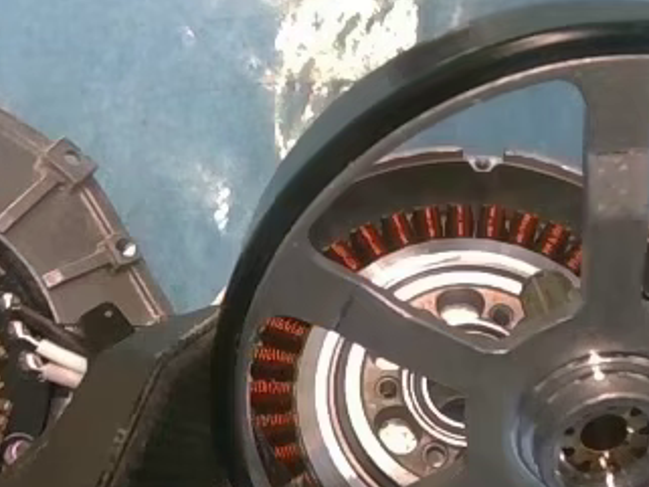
[request] If you measured straight from pixel (146, 152) to the spoked rotor at (605, 401) with a ruler, what would you get?
[reply] ~14.8 centimetres
[request] The copper windings at (427, 225) or the spoked rotor at (605, 401): which one is nearer the camera?
[reply] the spoked rotor
[request] Please tell me the depth of pixel (528, 344) as seen from the camera.
[reply] ~8.0 centimetres
[request] Say whether pixel (500, 83) sits closer to the lens than pixel (9, 417) does.
[reply] yes
[request] How far do you reckon pixel (9, 417) is from pixel (528, 344)?
[reply] ~7.8 centimetres
